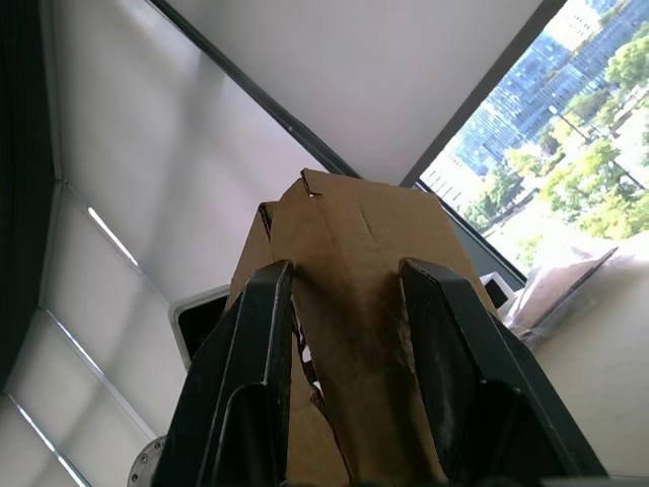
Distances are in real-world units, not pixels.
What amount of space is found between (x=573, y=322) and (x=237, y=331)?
550 millimetres

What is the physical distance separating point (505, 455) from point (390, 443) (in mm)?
27

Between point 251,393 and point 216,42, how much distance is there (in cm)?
91.6

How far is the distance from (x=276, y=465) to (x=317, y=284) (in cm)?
4.4

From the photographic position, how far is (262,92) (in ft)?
2.71

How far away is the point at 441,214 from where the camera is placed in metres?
0.14

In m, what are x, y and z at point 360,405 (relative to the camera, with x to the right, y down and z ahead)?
(0.008, 0.036, 0.089)

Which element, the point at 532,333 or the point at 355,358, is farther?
the point at 532,333

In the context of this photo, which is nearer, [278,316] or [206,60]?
[278,316]

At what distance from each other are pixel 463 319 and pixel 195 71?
95.7 centimetres

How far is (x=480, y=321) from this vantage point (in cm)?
7.0

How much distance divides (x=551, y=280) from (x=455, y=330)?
549mm

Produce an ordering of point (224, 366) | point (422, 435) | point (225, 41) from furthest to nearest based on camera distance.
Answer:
point (225, 41)
point (422, 435)
point (224, 366)

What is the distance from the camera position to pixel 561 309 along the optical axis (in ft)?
1.67

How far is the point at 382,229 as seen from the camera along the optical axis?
113 mm

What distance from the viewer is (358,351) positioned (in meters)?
0.09

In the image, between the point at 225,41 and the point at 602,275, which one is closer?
the point at 602,275

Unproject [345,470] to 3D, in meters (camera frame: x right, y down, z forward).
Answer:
(0.005, 0.054, 0.097)

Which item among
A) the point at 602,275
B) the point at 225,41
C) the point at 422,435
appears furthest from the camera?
the point at 225,41

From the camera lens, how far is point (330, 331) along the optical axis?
0.10m

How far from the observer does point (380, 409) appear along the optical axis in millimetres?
86

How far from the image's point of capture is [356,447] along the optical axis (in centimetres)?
8.8

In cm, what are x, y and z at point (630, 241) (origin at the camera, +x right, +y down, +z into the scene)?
(40.7, -0.4, 52.8)
